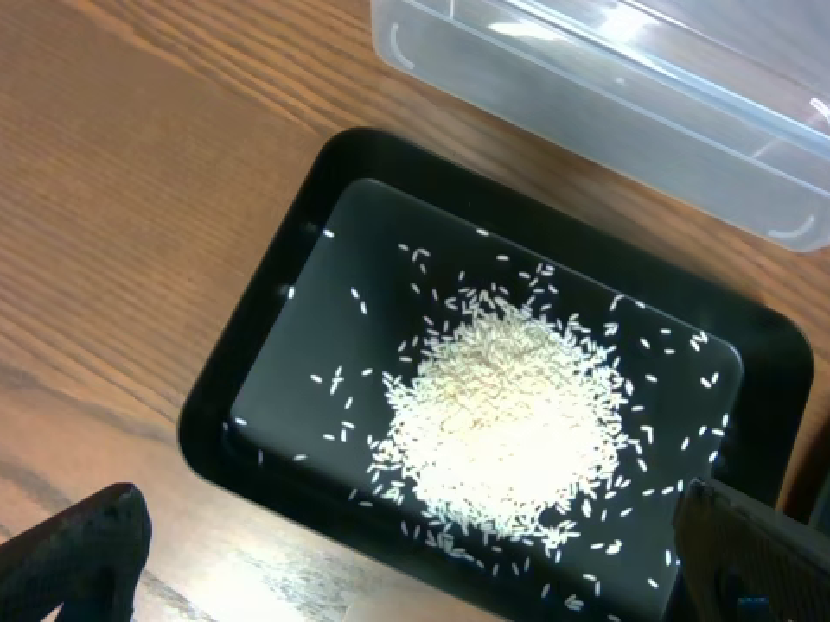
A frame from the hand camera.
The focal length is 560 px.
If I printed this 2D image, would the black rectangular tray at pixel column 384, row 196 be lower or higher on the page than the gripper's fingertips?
higher
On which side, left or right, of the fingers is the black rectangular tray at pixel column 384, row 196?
left
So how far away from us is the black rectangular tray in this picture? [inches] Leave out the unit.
12
